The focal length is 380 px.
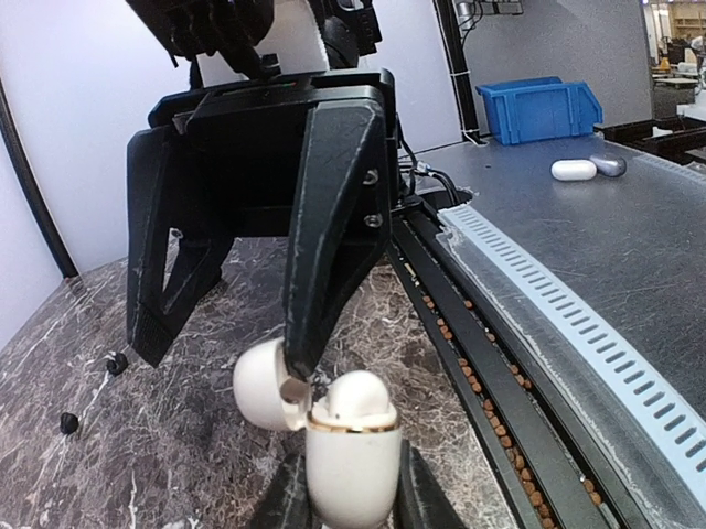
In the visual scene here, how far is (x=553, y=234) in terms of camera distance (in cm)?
35.5

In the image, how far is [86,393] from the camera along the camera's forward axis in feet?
1.064

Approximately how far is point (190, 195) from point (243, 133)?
0.034 metres

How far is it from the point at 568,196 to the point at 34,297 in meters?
1.020

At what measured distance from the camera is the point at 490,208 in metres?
0.445

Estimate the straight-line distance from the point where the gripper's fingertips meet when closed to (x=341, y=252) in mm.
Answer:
73

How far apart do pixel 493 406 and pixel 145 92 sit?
0.809 m

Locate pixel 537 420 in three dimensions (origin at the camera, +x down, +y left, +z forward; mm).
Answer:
(91, -114, 190)

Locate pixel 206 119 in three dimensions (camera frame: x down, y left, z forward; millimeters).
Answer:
(-52, 49, 123)

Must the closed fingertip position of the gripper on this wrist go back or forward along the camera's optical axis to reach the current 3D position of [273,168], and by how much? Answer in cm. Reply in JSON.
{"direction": "forward", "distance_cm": 5.4}

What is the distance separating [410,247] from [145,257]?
34.0cm

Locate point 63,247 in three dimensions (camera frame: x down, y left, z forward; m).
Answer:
(-0.047, 0.698, 0.764)

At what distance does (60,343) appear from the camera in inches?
17.55

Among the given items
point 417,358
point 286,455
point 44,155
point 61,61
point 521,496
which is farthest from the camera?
point 44,155

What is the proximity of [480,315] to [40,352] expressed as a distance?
0.598 m

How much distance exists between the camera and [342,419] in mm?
75

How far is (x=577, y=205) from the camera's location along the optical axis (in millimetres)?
392

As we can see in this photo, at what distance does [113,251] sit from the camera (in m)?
0.799

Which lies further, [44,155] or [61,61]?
[44,155]

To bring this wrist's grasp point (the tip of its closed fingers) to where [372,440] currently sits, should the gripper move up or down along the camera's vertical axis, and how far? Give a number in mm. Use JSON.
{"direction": "up", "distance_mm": 18}

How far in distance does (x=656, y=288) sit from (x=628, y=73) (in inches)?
46.29

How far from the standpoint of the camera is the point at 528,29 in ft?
2.736

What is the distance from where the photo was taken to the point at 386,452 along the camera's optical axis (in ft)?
0.238

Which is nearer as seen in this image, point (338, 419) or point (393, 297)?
point (338, 419)

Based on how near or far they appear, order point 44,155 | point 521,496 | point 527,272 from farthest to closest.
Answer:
point 44,155 > point 527,272 > point 521,496

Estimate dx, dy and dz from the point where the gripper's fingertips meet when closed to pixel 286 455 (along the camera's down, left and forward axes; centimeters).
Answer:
(6.7, 3.9, 12.7)

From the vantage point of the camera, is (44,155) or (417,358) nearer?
(417,358)
